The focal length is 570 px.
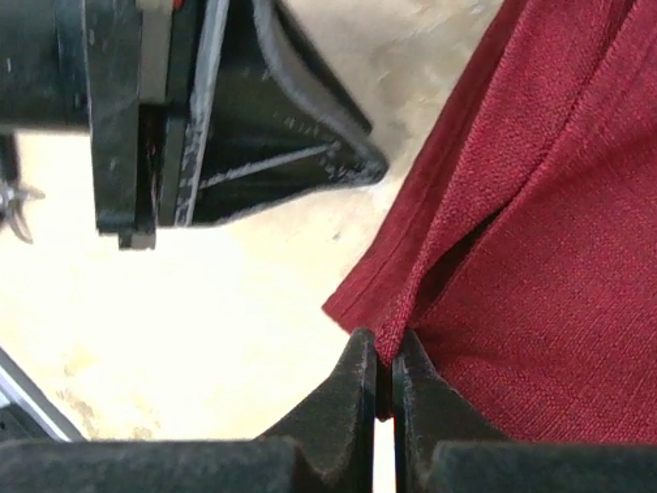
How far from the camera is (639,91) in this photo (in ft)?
0.55

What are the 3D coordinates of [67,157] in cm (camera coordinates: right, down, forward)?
(-14.4, -4.9, 33.4)

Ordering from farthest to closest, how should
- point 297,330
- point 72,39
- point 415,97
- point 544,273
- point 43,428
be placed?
point 43,428 → point 297,330 → point 415,97 → point 544,273 → point 72,39

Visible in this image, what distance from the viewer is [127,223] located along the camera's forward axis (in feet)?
0.53

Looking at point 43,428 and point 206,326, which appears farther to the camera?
point 43,428

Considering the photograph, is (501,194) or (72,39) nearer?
(72,39)

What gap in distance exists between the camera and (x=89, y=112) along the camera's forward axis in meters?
0.13

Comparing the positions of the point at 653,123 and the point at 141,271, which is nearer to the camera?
the point at 653,123

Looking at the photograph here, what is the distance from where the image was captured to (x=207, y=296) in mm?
297

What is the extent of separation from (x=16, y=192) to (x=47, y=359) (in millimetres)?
108

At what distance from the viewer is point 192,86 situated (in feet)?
0.46

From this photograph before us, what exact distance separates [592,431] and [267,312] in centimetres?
15.5

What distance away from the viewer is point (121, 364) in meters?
0.34

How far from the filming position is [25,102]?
13.7 cm

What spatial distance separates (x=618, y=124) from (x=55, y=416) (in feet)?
1.25

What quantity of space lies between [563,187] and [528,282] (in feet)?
0.12

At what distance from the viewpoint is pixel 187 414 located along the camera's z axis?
321 millimetres

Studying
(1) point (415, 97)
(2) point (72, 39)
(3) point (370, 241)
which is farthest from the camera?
(3) point (370, 241)

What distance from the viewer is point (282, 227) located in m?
0.26

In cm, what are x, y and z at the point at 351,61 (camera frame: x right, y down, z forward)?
(1.0, -7.4, 23.2)

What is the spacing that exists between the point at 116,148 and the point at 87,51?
2.7cm

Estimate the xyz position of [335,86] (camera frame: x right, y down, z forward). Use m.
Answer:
(0.003, -0.055, 0.199)

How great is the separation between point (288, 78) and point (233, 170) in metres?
0.04
